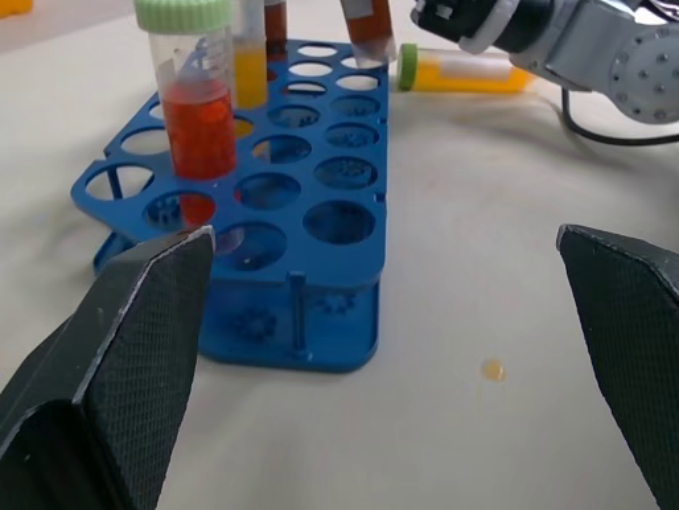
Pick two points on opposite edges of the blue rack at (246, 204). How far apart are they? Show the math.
Actual span ~ 12.3 cm
Opposite edges: (74, 201), (384, 208)
Apparent span = sqrt((384 - 74)**2 + (208 - 201)**2) = 310 px
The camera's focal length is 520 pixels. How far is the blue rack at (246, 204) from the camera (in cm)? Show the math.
Distance from the camera = focal length * actual span / apparent span = 520 * 12.3 / 310 = 20.6 cm
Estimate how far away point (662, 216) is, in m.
0.281
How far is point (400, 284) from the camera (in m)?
0.233
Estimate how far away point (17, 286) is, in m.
0.224
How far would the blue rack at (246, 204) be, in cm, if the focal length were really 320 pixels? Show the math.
Distance from the camera = focal length * actual span / apparent span = 320 * 12.3 / 310 = 12.7 cm
